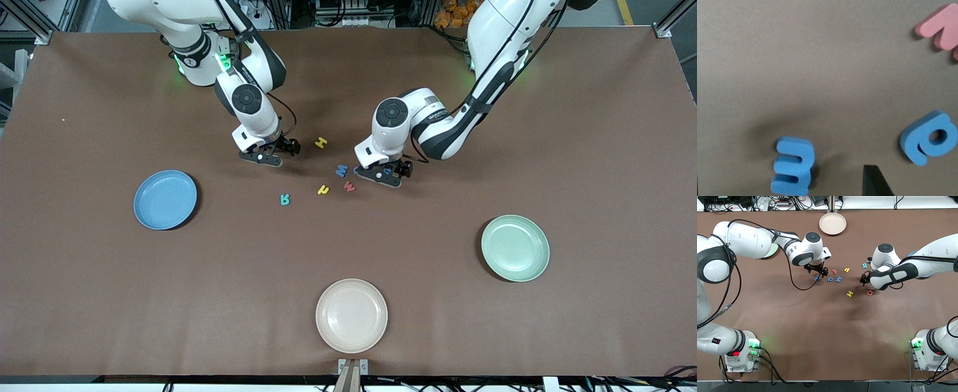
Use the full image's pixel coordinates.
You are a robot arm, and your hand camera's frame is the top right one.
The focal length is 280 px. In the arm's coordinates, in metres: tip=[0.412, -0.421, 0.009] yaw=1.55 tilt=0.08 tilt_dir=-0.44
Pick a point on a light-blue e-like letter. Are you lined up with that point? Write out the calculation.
Light-blue e-like letter: pixel (794, 167)
Going straight down, the gripper lands at: (782, 169)
Error right in the picture: about 0.008 m
Error up in the picture: about 0.001 m
Picture right, in the arm's axes = (cos(yaw), sin(yaw)) = (cos(1.55), sin(1.55)) = (0.021, 1.000)
Picture up, in the arm's axes = (-sin(yaw), cos(yaw)) = (-1.000, 0.021)
Move = error right * picture right + error up * picture up = 0.008 * (0.021, 1.000) + 0.001 * (-1.000, 0.021) = (-0.001, 0.008) m
New position = tip + move = (0.412, -0.421) + (-0.001, 0.008) = (0.411, -0.413) m
Length of the move = sqrt((-0.001)^2 + 0.008^2) = 0.008 m
Lined up (within 0.02 m)? 0.008 < 0.02, so yes
